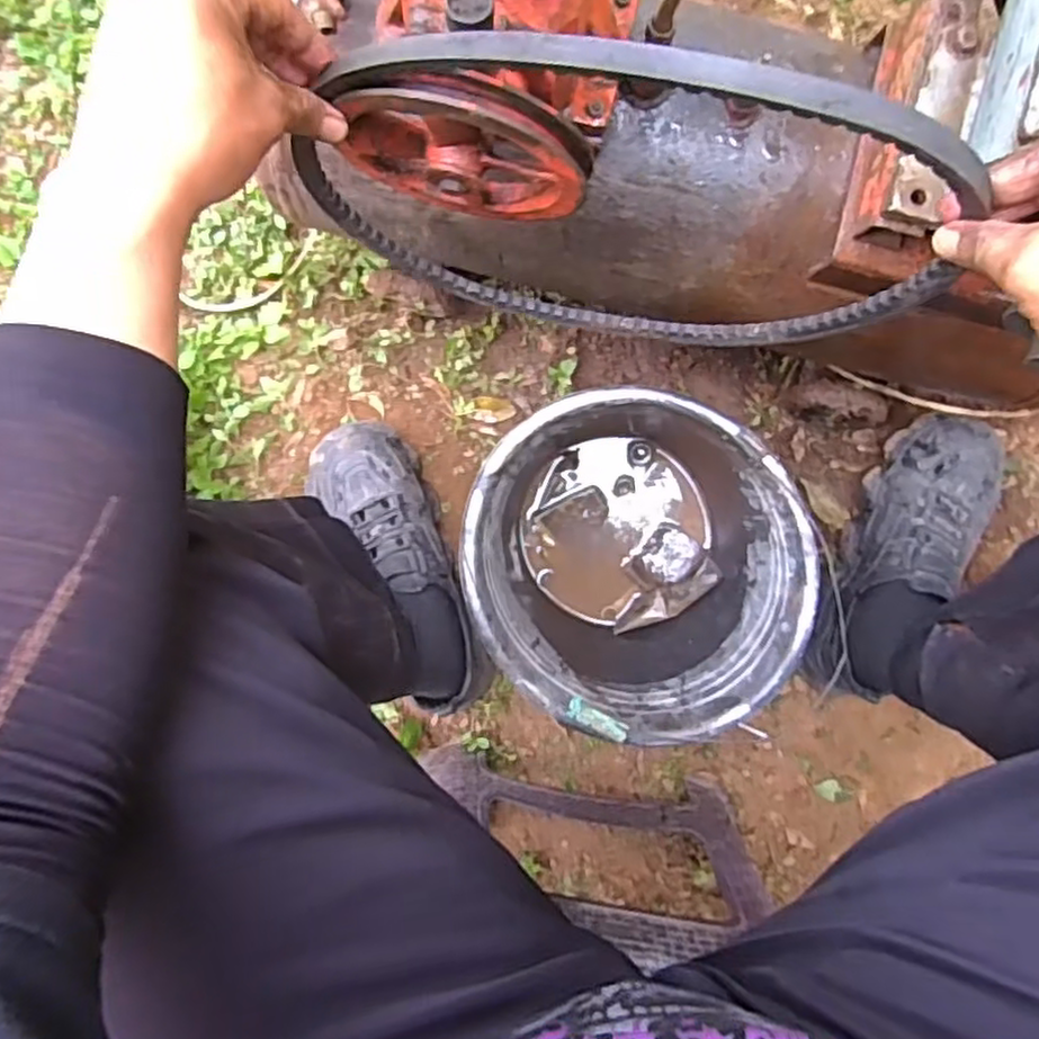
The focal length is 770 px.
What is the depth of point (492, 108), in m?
0.439
